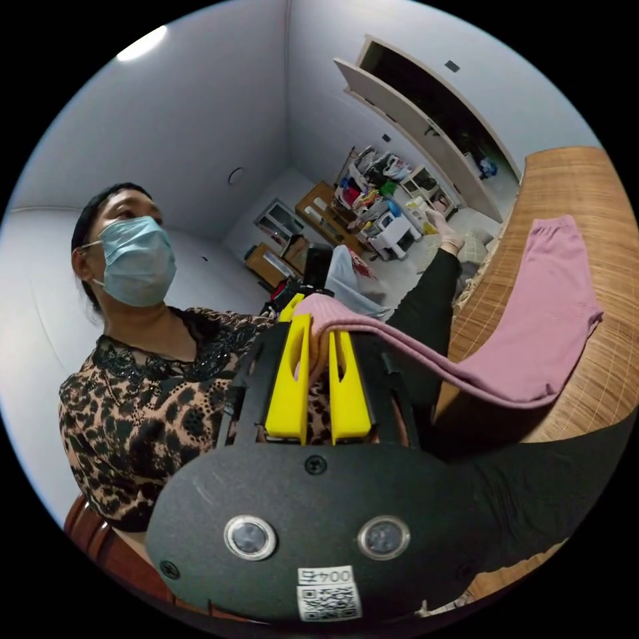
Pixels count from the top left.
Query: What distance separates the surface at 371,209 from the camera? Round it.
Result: 7ft.
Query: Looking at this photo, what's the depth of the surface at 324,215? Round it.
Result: 13ft.
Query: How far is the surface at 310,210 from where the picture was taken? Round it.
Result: 13ft.
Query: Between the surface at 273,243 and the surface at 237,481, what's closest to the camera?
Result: The surface at 237,481.
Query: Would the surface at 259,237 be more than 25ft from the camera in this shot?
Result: No.
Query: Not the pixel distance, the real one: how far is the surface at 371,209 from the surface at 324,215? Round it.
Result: 7ft.
